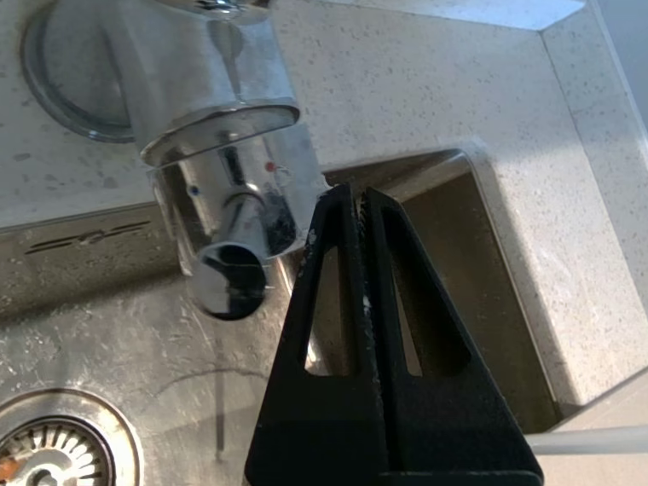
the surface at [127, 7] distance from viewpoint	141 mm
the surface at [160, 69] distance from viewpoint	138 mm
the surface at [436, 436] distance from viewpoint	77 mm
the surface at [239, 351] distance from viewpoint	459 mm
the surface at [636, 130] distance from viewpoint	458 mm
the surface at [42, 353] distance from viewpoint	362 mm
